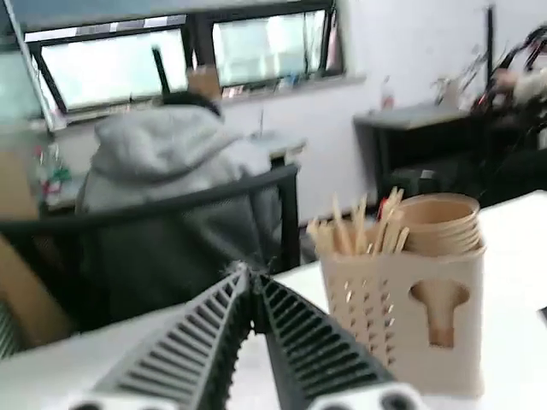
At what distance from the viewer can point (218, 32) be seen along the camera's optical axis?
2077 millimetres

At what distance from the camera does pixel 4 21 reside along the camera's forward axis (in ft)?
5.807

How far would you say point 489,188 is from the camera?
2.079m

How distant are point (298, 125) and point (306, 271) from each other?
162.1 centimetres

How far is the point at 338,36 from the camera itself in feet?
7.207

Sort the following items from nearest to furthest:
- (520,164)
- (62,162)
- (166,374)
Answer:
(166,374)
(520,164)
(62,162)

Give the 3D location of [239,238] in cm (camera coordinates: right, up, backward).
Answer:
(-7.1, -7.0, -78.7)

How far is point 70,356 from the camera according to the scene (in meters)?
0.527

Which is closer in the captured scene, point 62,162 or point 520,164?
point 520,164

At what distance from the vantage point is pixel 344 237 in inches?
15.88

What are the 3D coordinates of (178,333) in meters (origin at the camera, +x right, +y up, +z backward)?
(-0.023, -0.032, -0.095)

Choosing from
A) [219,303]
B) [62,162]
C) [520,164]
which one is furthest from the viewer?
[62,162]

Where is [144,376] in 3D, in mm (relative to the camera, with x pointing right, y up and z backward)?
(-27, -36, -82)

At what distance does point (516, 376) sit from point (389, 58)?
6.939ft

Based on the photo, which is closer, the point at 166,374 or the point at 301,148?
the point at 166,374

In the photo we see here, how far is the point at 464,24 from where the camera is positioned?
2.253 metres

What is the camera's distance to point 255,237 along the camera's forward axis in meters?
0.804

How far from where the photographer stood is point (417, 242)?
32.0cm

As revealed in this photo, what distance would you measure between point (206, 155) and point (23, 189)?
813mm

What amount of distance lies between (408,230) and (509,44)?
7.999ft

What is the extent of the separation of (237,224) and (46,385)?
40.2cm

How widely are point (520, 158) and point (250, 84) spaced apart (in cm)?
136.3

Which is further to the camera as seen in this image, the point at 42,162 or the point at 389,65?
the point at 389,65
